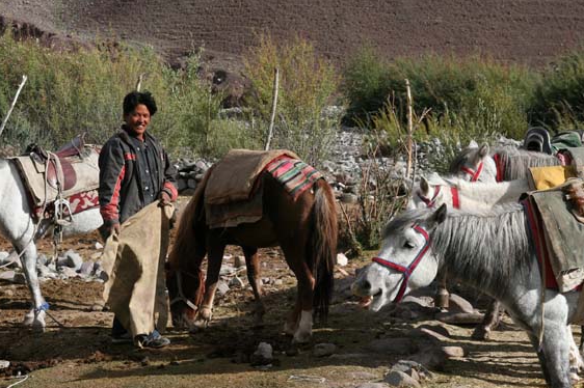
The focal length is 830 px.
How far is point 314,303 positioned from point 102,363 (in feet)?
5.24

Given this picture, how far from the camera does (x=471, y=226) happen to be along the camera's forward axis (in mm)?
4143

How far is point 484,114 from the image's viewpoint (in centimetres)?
1725

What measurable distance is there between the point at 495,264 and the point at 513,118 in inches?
523

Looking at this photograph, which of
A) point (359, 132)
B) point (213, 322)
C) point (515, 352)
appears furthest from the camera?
point (359, 132)

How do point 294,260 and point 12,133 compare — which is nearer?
point 294,260

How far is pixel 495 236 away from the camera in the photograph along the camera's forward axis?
13.6ft

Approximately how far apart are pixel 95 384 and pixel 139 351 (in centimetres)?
71

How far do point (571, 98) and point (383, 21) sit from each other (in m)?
23.6

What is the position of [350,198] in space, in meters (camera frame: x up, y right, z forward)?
(-0.07, 0.86, 12.09)

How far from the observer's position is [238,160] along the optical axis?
6439mm

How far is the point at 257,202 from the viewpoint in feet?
20.1

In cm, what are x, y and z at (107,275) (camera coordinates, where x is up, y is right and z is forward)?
(-56, -126, 564)

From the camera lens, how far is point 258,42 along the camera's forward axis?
39123mm

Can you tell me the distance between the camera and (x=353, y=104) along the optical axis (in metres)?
24.8

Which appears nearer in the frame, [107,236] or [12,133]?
[107,236]

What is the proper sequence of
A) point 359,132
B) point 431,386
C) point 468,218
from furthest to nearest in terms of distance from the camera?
point 359,132
point 431,386
point 468,218

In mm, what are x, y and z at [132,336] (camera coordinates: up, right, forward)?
(-1025, -1145, 5916)

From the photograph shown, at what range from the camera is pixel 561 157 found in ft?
21.0

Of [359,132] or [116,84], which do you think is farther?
[359,132]

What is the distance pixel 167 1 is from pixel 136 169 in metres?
42.6

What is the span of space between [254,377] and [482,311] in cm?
261

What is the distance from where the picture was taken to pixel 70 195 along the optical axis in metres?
7.25
